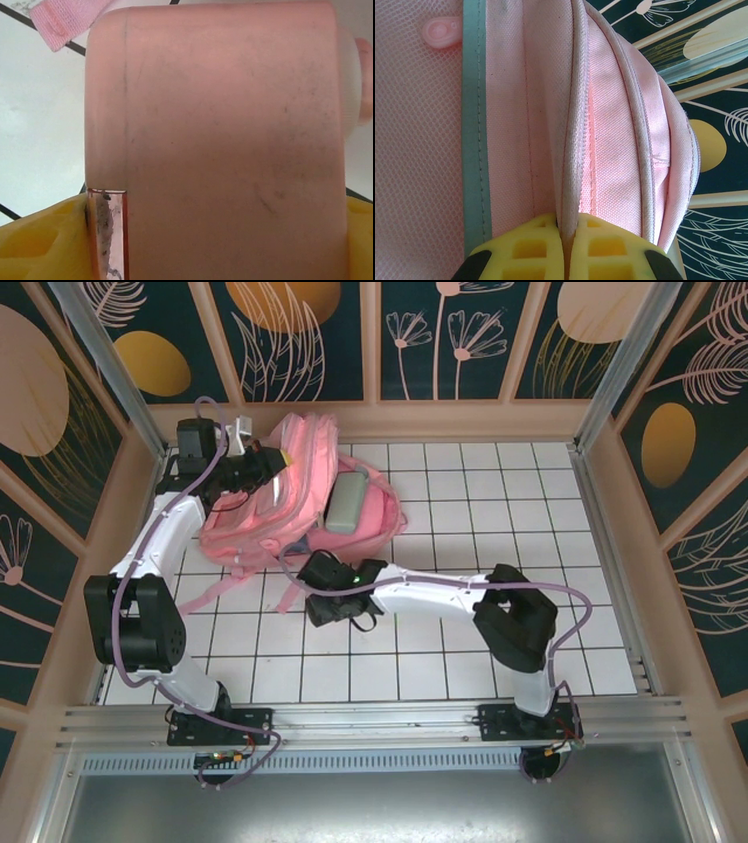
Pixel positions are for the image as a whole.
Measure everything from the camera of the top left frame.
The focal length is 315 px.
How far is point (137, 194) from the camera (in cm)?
7.0
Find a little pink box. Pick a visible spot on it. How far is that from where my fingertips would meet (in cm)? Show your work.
Where the fingertips would meet: at (212, 213), depth ≈ 9.3 cm
Little pink box: at (222, 117), depth ≈ 6.9 cm
Forward = object depth − fingertip depth = 6.9 − 9.3 = -2.4 cm
Right of the fingertips ≈ 0.2 cm
Down from the fingertips ≈ -3.0 cm
Distance = √(forward² + right² + down²) = √((-2.4)² + 0.2² + (-3.0)²) = 3.8 cm
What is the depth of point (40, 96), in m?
0.168
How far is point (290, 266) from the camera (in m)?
0.068
